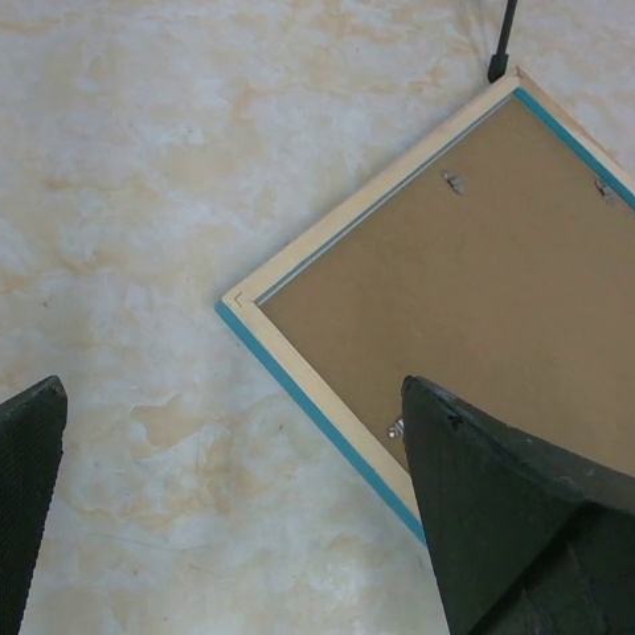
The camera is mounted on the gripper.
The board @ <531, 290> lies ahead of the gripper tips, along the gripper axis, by 0.205 metres.
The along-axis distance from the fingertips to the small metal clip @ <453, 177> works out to 0.283 metres.
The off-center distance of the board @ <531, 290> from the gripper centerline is 0.218 metres to the right.
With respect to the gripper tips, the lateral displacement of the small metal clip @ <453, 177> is 0.167 metres to the right.
